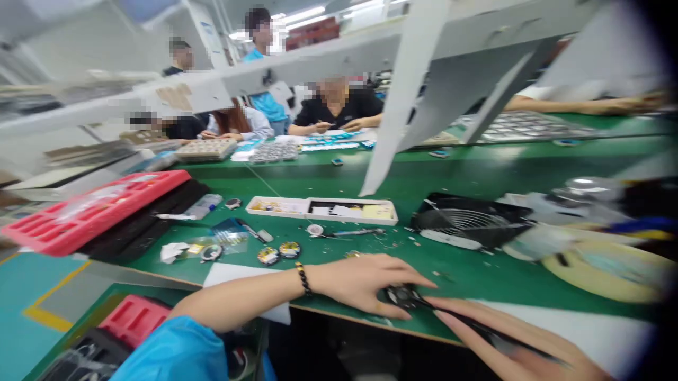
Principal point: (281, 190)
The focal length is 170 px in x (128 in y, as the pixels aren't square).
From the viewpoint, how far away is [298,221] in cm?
43.1

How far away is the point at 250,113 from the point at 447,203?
1.23 meters

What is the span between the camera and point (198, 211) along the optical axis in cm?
53.4

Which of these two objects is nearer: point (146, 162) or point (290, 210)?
point (290, 210)

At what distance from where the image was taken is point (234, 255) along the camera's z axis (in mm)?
385

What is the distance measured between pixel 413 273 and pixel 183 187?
0.65 metres

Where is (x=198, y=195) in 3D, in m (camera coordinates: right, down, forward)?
(-0.297, 0.025, 0.593)

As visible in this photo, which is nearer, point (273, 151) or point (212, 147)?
point (273, 151)

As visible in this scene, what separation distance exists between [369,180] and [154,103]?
0.50 metres

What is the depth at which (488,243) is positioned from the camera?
281mm

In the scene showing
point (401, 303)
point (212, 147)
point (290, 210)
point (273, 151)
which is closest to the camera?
point (401, 303)

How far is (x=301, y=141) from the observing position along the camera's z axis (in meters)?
0.90

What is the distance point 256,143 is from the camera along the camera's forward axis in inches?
40.20

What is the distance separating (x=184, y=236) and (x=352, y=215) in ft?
1.50

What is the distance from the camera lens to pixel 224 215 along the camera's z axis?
0.51 m

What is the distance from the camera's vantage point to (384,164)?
0.26 metres

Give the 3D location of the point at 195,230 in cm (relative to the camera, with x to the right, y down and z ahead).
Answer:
(-24.7, 15.3, 47.3)

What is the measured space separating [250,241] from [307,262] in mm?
153

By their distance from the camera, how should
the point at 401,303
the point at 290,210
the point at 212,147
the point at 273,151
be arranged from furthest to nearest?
the point at 212,147, the point at 273,151, the point at 290,210, the point at 401,303

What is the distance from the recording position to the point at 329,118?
100.7 centimetres

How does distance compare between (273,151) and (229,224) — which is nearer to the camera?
(229,224)

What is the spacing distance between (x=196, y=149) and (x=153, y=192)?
0.61 meters

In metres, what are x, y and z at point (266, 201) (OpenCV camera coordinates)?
(-0.046, 0.046, 0.518)
